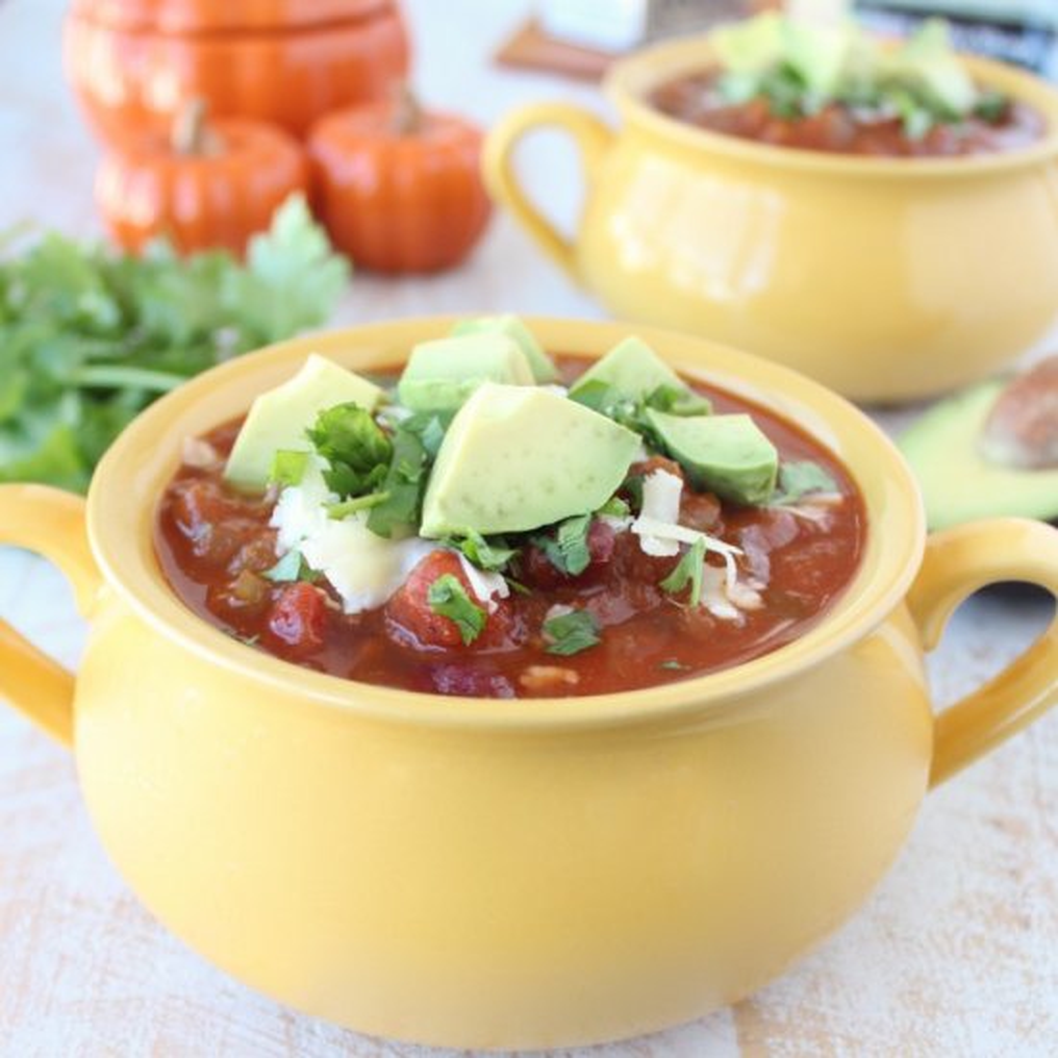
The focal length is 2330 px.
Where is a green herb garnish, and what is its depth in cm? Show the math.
Location: (351, 449)
Edge pixels: (333, 406), (368, 491)
Span in pixels = √((368 − 333)² + (491 − 406)²) = 92 px
True span ≈ 1.4 cm
Distance from the camera = focal length × true span ÷ span in pixels = 2330 × 1.4 ÷ 92 = 35.5 cm
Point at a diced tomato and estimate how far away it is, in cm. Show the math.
Location: (439, 626)
Edge pixels: (397, 593), (510, 633)
Span in pixels = √((510 − 397)² + (633 − 593)²) = 120 px
True span ≈ 1.8 cm
Distance from the camera = focal length × true span ÷ span in pixels = 2330 × 1.8 ÷ 120 = 35.0 cm
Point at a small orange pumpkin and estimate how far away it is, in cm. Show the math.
Location: (199, 183)
Edge pixels: (97, 204), (304, 160)
Span in pixels = √((304 − 97)² + (204 − 160)²) = 212 px
True span ≈ 5.8 cm
Distance from the camera = focal length × true span ÷ span in pixels = 2330 × 5.8 ÷ 212 = 63.7 cm
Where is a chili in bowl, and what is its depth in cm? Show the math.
Location: (520, 520)
Edge pixels: (162, 520), (860, 526)
Span in pixels = √((860 − 162)² + (526 − 520)²) = 698 px
True span ≈ 10.6 cm
Distance from the camera = focal length × true span ÷ span in pixels = 2330 × 10.6 ÷ 698 = 35.4 cm
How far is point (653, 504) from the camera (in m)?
0.359
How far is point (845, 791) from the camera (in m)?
0.344
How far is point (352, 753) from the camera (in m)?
0.326
